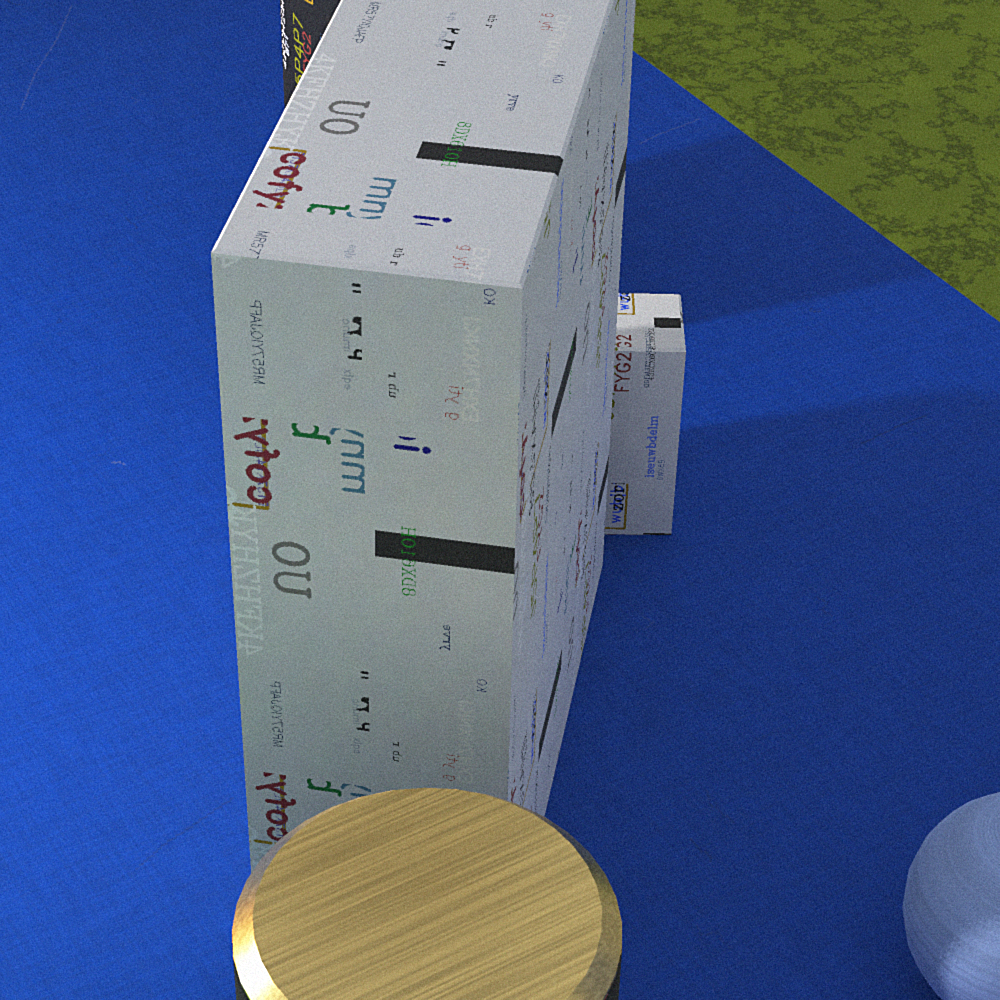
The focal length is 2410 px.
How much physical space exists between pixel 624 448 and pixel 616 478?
0.01 m

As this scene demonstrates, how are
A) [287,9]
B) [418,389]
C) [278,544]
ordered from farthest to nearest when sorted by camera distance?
[287,9]
[278,544]
[418,389]

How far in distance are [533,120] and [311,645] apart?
0.398 ft

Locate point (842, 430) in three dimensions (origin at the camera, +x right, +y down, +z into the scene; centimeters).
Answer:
(10.9, -2.2, 76.4)

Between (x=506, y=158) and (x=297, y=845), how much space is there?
0.472 ft

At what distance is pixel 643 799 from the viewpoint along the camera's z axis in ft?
2.08

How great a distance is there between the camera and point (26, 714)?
2.149 feet

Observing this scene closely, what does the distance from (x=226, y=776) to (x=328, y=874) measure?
7.08 inches

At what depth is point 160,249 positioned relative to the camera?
0.84m

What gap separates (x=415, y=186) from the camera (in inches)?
18.90

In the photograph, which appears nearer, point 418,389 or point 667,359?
point 418,389

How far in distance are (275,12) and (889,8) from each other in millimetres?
1700

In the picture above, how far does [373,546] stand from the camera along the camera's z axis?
0.50m

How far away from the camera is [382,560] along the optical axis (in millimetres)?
500

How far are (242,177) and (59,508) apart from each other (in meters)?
0.20

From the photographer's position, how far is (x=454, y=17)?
1.764 feet

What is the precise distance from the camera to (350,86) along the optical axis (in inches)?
20.15

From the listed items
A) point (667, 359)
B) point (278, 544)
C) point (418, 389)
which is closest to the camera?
point (418, 389)

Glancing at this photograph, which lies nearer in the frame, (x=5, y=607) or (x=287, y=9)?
(x=5, y=607)

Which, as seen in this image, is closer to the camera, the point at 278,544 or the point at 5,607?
the point at 278,544

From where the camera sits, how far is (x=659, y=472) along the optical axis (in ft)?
2.31

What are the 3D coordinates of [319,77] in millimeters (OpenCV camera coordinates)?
(-39, -90, 515)

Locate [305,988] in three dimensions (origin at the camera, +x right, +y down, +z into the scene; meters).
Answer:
(-0.036, 0.089, 0.440)
